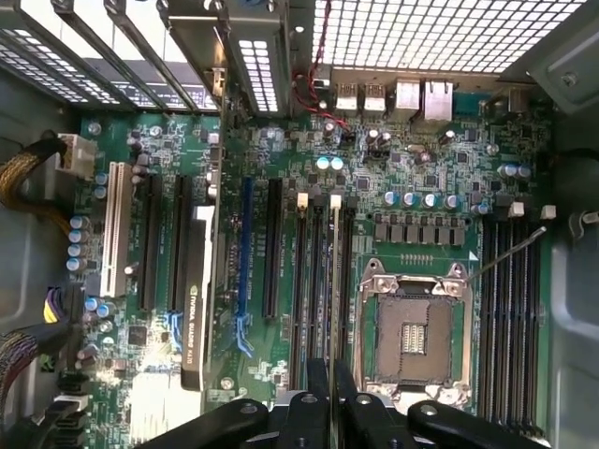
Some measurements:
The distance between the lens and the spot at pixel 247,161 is 9.7 inches.
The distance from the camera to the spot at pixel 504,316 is 9.5 inches.
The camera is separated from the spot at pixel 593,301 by 8.4 inches.
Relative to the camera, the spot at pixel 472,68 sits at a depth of 8.2 inches.
